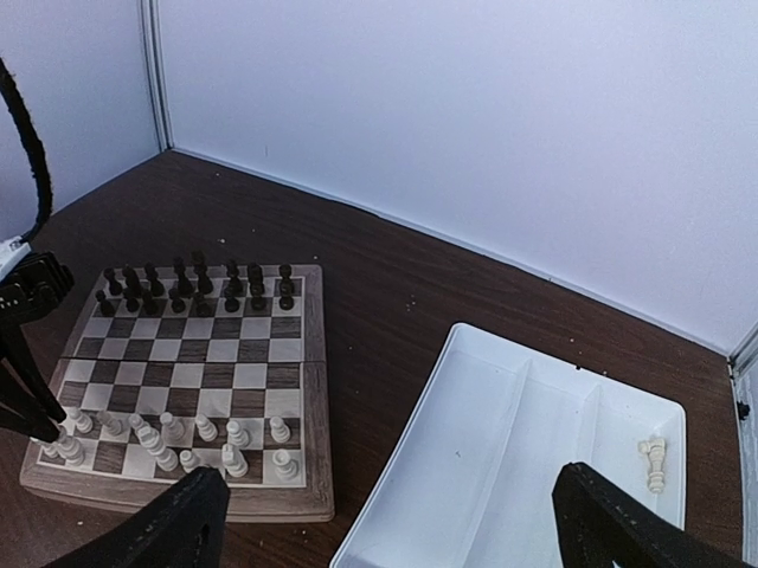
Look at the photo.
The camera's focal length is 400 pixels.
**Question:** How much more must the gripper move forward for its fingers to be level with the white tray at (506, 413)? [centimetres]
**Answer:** roughly 22.0 centimetres

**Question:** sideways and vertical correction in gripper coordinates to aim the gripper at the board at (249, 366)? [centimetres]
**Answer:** 12.8 centimetres to the left and 12.7 centimetres down

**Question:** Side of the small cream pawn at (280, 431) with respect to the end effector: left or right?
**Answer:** left

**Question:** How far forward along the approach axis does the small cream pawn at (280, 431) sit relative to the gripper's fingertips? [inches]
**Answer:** roughly 6.4 inches

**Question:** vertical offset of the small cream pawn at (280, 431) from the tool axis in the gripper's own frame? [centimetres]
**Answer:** 14.2 centimetres down

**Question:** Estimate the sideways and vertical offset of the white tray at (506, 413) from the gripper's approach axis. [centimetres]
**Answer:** 11.5 centimetres to the right and 17.7 centimetres down

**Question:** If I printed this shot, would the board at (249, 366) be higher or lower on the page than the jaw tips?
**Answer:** higher

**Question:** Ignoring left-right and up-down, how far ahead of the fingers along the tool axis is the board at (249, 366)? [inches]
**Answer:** roughly 9.0 inches

